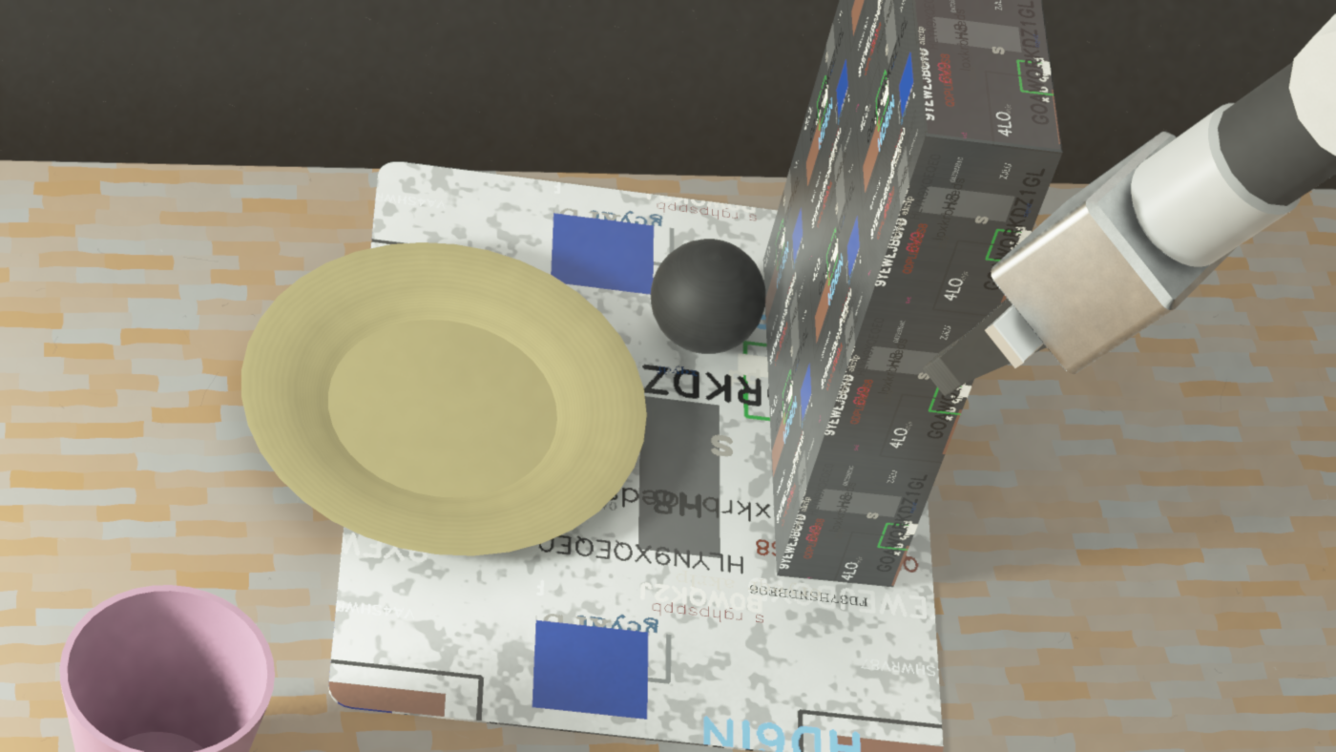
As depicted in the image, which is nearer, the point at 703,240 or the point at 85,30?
the point at 703,240

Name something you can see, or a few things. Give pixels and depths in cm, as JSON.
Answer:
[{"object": "plate", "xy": [443, 399], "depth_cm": 145.1}, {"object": "box", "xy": [894, 261], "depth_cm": 125.8}]

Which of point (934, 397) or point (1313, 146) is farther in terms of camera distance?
point (934, 397)

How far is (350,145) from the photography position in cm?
189.0

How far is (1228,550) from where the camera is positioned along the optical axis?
4.868 ft

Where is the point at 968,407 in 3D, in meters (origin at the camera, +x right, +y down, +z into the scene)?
(0.150, 0.016, 1.514)

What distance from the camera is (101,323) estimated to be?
1.451m

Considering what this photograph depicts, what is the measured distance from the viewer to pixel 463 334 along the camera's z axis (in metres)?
1.480

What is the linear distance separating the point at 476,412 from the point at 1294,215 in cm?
48.6

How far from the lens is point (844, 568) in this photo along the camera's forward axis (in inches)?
55.81

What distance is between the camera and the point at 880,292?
4.175 ft

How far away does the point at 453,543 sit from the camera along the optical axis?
4.542 feet

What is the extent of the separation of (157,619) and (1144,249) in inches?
17.26

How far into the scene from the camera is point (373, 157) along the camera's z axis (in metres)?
1.901

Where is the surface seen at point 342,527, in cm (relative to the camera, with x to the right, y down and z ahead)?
(-15.0, 7.0, 139.8)

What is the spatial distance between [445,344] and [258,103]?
43.0cm

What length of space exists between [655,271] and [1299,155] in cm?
52.6
